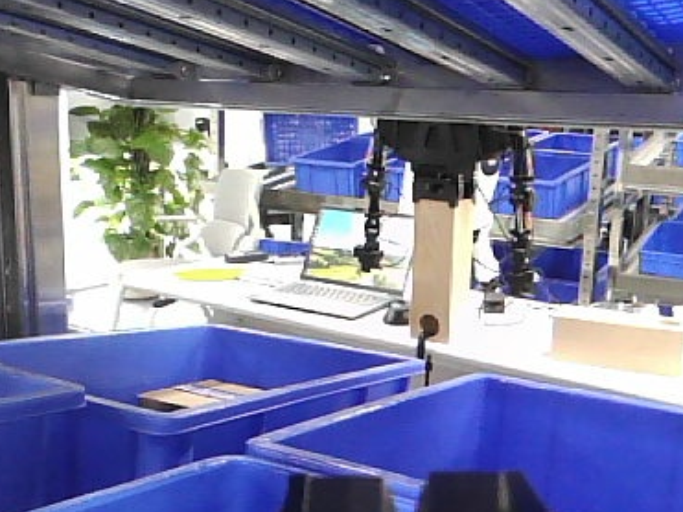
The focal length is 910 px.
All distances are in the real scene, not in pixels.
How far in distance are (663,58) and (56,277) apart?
0.712m

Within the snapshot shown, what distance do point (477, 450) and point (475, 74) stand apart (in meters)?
0.395

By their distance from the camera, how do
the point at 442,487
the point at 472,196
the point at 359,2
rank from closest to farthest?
the point at 442,487
the point at 359,2
the point at 472,196

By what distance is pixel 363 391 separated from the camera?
3.109 feet

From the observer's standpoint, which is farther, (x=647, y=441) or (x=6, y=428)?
(x=647, y=441)

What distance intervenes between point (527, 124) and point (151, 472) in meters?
0.497

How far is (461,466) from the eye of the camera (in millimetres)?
932

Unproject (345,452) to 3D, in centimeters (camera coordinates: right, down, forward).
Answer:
(0.3, 16.0, 73.3)

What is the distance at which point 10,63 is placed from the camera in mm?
982

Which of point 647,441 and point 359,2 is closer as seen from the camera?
point 359,2

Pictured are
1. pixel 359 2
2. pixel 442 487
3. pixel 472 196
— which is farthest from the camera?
pixel 472 196

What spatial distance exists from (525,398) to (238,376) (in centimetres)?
37.9

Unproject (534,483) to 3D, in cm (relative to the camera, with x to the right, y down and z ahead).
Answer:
(20.2, 23.9, 93.8)

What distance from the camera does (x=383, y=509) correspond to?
11.0 cm

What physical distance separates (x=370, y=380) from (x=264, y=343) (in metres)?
0.222

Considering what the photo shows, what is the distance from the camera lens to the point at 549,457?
0.936m

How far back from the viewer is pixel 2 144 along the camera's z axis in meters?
1.035

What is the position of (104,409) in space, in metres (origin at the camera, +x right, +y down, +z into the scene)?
(-0.182, 0.119, 0.710)

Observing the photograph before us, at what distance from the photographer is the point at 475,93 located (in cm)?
90.2

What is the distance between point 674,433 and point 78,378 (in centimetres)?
62.3

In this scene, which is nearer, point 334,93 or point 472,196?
point 334,93

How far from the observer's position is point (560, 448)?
3.051 feet

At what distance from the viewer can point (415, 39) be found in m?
0.713
